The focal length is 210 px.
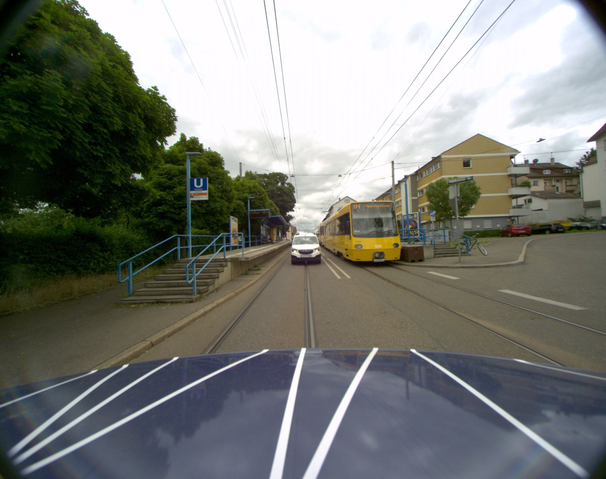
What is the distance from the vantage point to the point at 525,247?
14.1 m

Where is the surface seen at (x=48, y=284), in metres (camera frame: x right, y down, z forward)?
(-7.62, 1.28, 6.34)

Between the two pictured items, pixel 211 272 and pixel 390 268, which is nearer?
pixel 211 272

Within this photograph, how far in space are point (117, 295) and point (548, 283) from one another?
13.3 meters

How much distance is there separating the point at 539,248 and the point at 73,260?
23.5 metres

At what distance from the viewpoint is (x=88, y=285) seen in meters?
7.09

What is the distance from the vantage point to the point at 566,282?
20.4 feet

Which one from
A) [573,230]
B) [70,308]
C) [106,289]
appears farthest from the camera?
[573,230]

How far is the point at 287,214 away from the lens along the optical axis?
47.9 metres

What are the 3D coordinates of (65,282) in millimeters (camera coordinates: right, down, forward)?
(-7576, 1281, 6748)

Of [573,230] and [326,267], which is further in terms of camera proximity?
[573,230]

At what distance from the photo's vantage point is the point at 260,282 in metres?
8.34

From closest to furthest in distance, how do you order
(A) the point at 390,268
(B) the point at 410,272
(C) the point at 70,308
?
(C) the point at 70,308 → (B) the point at 410,272 → (A) the point at 390,268

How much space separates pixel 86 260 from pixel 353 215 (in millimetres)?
10997

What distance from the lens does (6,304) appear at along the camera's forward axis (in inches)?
197

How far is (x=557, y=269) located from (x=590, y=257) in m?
4.20

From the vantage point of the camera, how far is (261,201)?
19.8 m

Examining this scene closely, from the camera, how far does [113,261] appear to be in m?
8.49

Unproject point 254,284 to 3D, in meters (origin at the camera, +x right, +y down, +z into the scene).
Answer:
(-1.79, 1.55, 7.71)

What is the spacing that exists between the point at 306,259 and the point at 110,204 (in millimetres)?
8508

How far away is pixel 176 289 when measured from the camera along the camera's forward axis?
19.2 feet

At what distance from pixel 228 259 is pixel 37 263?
5.22 meters
